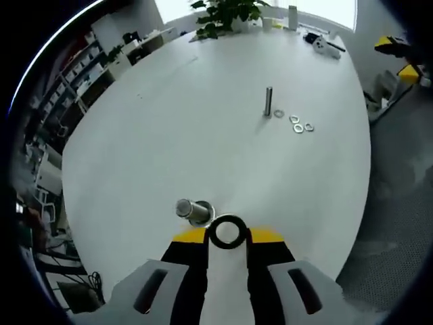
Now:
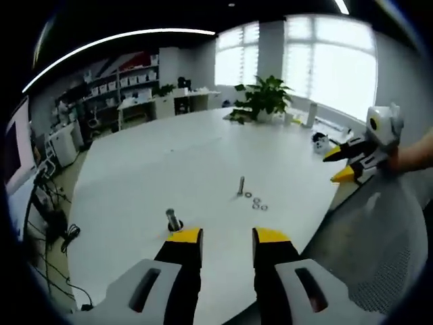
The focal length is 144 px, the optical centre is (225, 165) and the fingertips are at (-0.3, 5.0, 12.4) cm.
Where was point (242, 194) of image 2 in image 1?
[270, 115]
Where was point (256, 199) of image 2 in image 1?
[292, 118]
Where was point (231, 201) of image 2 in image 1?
[259, 129]
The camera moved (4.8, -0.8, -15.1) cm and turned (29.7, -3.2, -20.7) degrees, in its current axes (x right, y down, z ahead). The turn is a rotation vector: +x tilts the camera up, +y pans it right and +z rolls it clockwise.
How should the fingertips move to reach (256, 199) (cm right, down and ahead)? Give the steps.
In image 1: (292, 118)
Lens distortion: too large to triangulate
Estimated depth ≈ 37.4 cm
Right of the camera ≈ 8.3 cm
Down from the camera ≈ 9.1 cm
From the fingertips = (right, down, depth) − fingertips = (8.3, 9.1, 37.4) − (-0.3, 5.0, 12.4) = (8.6, 4.1, 25.0) cm
Between the fingers? no
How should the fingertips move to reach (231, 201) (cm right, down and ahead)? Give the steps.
In image 1: (259, 129)
Lens distortion: small
With the camera's turn undone = (259, 129) rotated by (-29.7, 3.2, 20.7) degrees = (266, 221)
Parallax in x = 266 − 231 = 35 px
Pixels from centre = 266 − 225 = 41 px
Depth = (focal length × move right − pixels from centre × move ahead) / parallax = (144 × 4.8 − 41 × (-15.1)) / 35 = (691.2 − (-619.1)) / 35 = 1310.3 / 35 = 37.4 cm
Right of the camera ≈ 1.5 cm
Down from the camera ≈ 9.5 cm
From the fingertips = (right, down, depth) − fingertips = (1.5, 9.5, 37.4) − (-0.3, 5.0, 12.4) = (1.8, 4.5, 25.0) cm
Between the fingers? no
